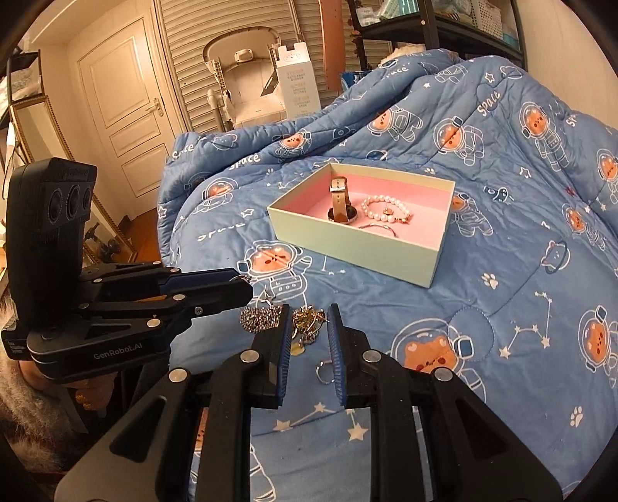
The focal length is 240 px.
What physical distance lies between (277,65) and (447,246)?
71.4 centimetres

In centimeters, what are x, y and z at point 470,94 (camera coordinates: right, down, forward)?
(30.4, -29.1, 29.5)

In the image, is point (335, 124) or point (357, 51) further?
point (357, 51)

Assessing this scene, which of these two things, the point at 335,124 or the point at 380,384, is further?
the point at 335,124

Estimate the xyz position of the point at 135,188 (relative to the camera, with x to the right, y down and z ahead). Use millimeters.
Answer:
(-1765, -620, 1903)

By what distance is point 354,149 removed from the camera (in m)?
0.468

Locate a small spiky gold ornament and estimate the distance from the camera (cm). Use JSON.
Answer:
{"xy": [306, 318], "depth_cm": 13.3}

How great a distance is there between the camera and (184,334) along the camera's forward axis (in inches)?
8.25

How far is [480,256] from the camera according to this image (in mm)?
220

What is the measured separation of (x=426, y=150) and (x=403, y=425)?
1.524ft

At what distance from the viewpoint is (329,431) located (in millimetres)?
131

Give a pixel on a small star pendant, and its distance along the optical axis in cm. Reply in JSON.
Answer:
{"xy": [266, 296], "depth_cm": 23.5}

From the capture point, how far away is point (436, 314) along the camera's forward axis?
187mm

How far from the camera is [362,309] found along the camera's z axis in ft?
0.677

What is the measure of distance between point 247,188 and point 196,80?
4.429ft

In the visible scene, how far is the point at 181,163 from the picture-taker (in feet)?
1.495

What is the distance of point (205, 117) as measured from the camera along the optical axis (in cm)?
129.6

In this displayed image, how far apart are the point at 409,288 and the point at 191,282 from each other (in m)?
0.191

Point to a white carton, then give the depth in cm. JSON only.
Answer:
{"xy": [297, 89], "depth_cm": 63.2}
